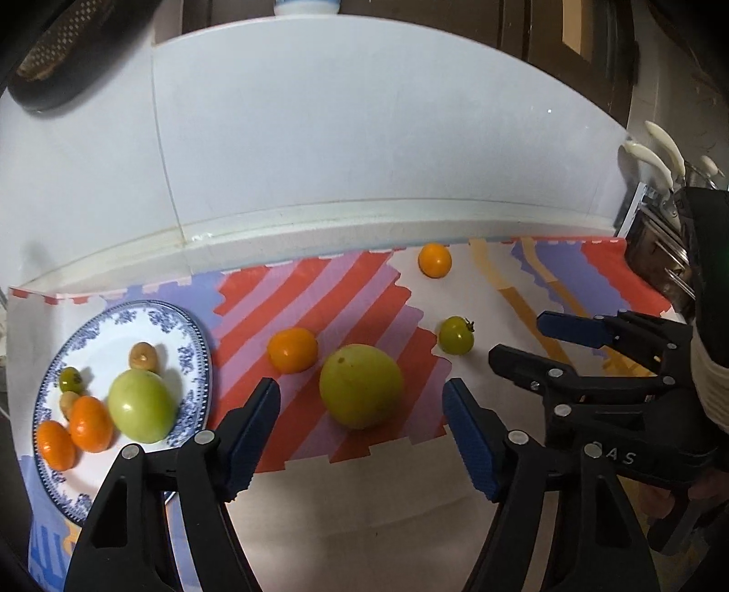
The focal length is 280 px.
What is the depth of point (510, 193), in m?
0.293
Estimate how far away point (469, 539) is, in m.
0.111
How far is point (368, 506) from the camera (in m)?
0.129
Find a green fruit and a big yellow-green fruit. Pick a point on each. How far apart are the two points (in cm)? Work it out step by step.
Green fruit: pixel (456, 329), depth ≈ 19.6 cm
Big yellow-green fruit: pixel (360, 381), depth ≈ 14.3 cm
Gap across the image ≈ 7.4 cm
Depth gap = 19.6 − 14.3 = 5.3 cm
Distance = √(gap across the image² + depth gap²) = √(7.4² + 5.3²) = 9.1 cm
